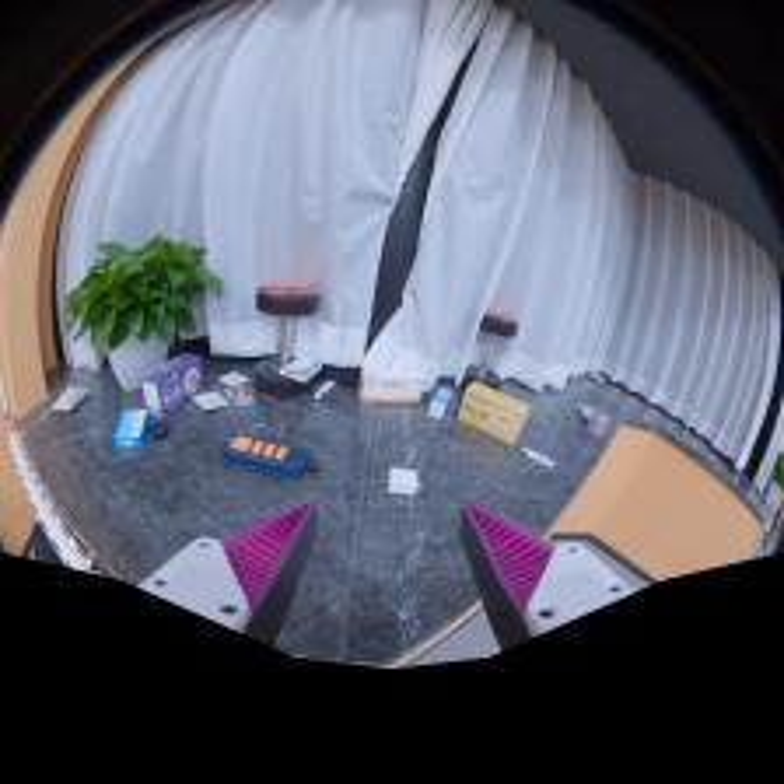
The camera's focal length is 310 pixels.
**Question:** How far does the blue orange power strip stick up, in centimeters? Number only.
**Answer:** 3.5

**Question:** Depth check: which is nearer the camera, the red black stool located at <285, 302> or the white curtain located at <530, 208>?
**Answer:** red black stool

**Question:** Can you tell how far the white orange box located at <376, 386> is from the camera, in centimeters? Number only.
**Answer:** 81.5

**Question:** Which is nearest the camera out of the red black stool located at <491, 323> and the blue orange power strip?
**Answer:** blue orange power strip

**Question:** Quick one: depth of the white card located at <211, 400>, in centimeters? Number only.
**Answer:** 66.5

